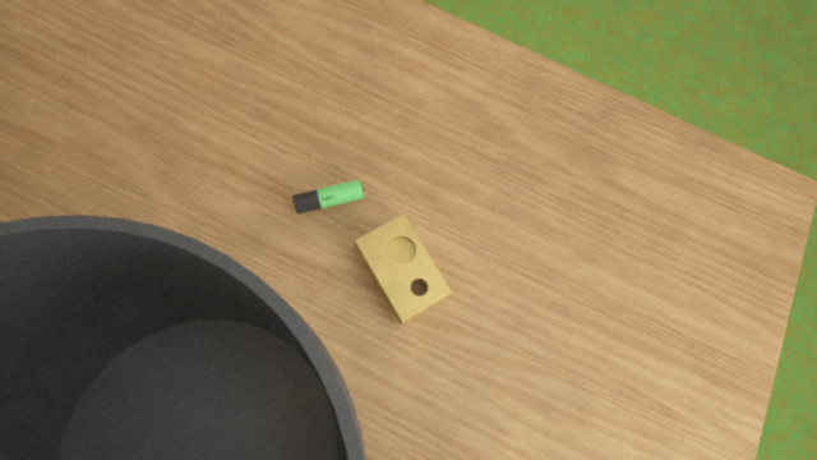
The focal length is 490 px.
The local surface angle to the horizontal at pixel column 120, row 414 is 0 deg.
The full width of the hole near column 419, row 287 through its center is 1.2cm.
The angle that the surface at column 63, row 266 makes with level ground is 88 deg.
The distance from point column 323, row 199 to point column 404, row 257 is 7.1cm.
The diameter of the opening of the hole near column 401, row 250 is 2.0cm.
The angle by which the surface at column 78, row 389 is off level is 76 deg.
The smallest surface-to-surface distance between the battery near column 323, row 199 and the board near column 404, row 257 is 2.8cm.
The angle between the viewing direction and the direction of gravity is 17 deg.
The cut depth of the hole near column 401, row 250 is 0.6cm.
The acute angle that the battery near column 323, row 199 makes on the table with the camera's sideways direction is 16 deg.
